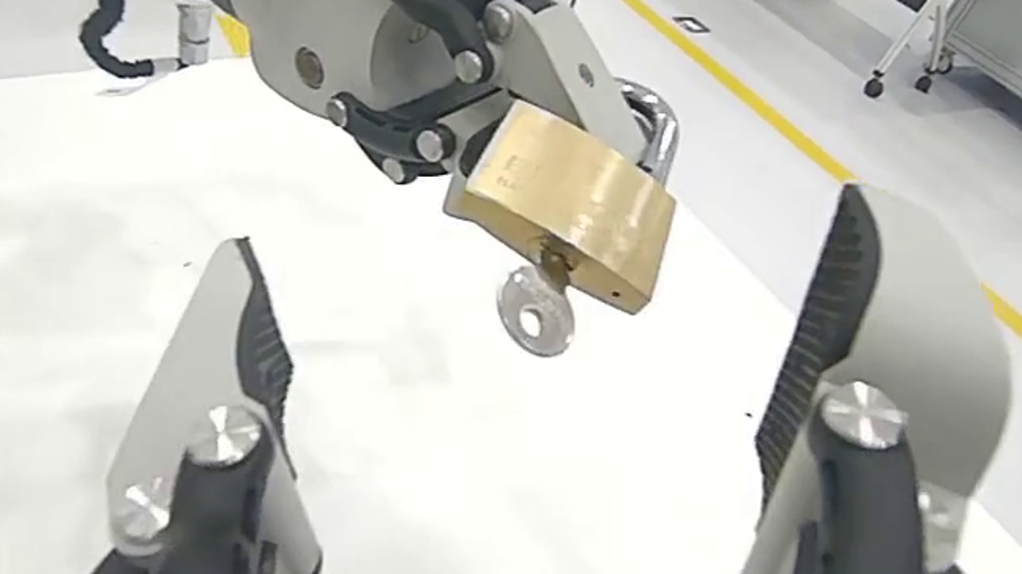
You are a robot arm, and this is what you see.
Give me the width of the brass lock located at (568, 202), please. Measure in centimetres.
Best guess: 3.0 cm.
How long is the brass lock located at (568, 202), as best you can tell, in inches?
Best guess, 1.8 in.
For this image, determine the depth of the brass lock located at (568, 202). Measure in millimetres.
Close to 159 mm.
